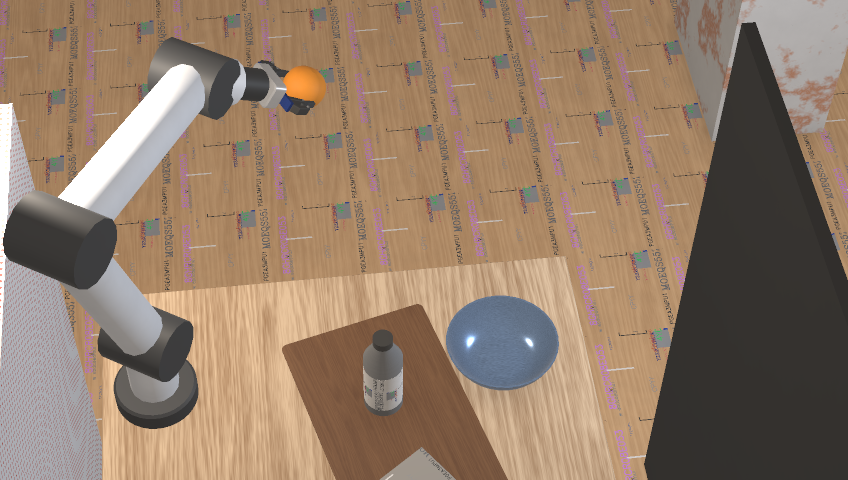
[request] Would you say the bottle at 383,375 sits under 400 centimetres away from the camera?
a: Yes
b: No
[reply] a: Yes
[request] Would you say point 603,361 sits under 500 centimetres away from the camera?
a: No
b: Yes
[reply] b: Yes
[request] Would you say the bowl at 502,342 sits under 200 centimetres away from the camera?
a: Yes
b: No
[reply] b: No
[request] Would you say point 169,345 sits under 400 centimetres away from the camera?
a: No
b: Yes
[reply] b: Yes
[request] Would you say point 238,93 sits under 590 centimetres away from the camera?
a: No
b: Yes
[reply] b: Yes
